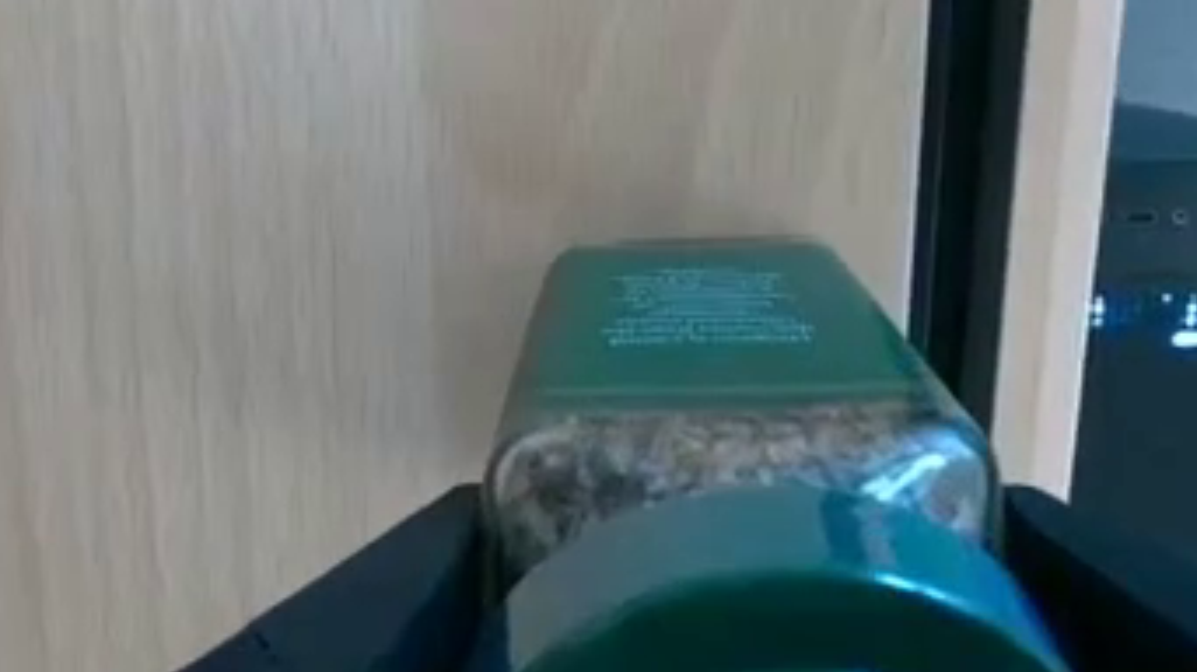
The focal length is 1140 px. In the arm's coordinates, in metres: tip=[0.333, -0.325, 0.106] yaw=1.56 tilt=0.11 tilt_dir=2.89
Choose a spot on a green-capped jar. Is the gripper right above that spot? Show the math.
Green-capped jar: at (750, 593)
Where the gripper would land: (753, 528)
Gap right in the picture ≈ -0.005 m
Gap up in the picture ≈ 0.014 m, after correcting for the viewing angle (in raw pixels, the point is below the landing spot)
Picture right, in the arm's axes = (cos(yaw), sin(yaw)) = (cos(1.56), sin(1.56)) = (0.011, 1.000)
Picture up, in the arm's axes = (-sin(yaw), cos(yaw)) = (-1.000, 0.011)
Move = gap right × picture right + gap up × picture up = -0.005 × (0.011, 1.000) + 0.014 × (-1.000, 0.011) = (-0.014, -0.005) m
Target = tip + move = (0.333, -0.325) + (-0.014, -0.005) = (0.319, -0.330) m
Length of the move = √((-0.014)² + (-0.005)²) = 0.015 m
Lined up (within 0.02 m)? 0.015 < 0.02, so yes
